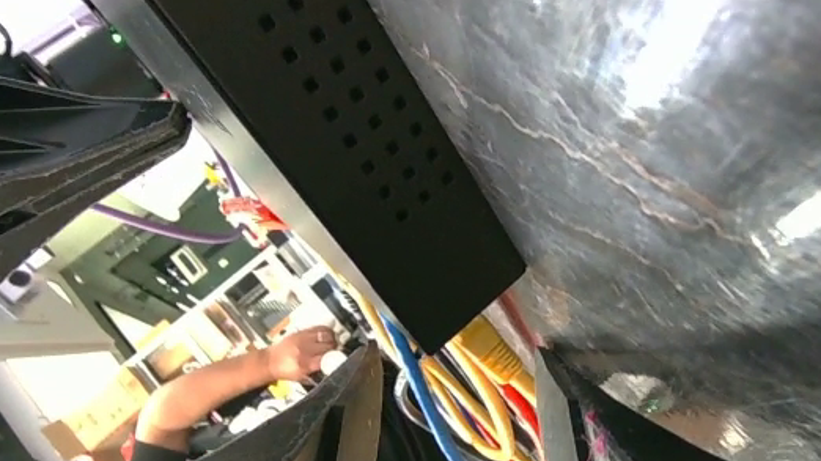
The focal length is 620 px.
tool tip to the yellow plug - 23 mm
